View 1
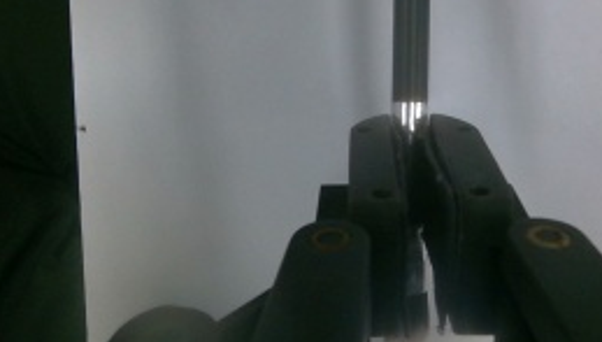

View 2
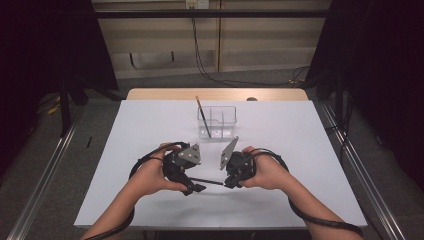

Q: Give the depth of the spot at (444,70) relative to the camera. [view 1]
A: Approximately 14.7 cm.
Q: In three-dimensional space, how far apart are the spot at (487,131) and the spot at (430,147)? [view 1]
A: That's roughly 6.7 cm.
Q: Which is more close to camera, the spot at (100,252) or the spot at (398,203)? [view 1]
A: The spot at (398,203) is in front.
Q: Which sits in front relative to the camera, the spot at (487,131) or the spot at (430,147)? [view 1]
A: Should be the spot at (430,147).
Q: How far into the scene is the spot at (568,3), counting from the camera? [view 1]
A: It's about 13.9 cm away.
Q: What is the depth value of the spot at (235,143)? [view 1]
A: The camera is 16.1 cm from the spot at (235,143).
